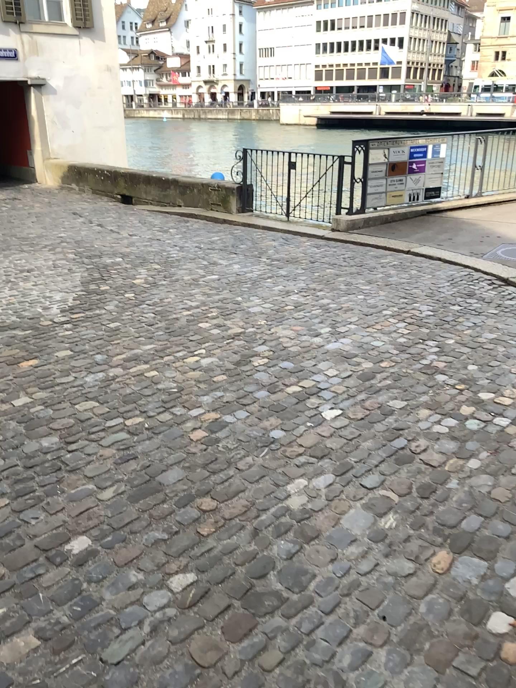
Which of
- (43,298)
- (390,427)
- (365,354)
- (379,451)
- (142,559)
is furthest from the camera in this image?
(43,298)

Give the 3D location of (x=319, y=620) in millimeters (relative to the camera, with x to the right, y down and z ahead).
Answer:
(196, 884, 1781)

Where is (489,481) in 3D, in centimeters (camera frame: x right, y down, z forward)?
(100, 62, 247)

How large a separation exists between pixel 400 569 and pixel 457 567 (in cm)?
20

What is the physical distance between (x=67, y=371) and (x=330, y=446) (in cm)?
172

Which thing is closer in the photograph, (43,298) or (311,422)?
(311,422)

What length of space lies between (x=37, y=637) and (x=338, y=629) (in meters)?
0.90

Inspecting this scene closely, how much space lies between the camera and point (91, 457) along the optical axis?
260 centimetres

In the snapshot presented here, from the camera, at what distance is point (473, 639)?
1724 mm

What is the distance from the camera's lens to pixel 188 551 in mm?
2055

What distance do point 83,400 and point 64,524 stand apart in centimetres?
103

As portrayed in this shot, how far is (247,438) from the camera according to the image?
2.77 metres

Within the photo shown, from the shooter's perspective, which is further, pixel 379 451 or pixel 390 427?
pixel 390 427

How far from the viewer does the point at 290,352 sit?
3.81 meters

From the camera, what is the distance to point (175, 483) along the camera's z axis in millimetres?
2420

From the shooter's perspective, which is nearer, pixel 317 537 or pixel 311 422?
pixel 317 537

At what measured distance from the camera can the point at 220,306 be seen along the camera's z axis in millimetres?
4680

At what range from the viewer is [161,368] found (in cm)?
354

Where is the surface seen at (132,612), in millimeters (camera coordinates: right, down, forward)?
(-393, 866, 1797)

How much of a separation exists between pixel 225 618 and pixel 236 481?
0.72 meters

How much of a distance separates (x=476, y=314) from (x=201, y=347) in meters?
2.26

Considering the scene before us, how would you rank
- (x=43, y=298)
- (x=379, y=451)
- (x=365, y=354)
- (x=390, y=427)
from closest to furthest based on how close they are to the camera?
(x=379, y=451) < (x=390, y=427) < (x=365, y=354) < (x=43, y=298)

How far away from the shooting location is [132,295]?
16.1ft
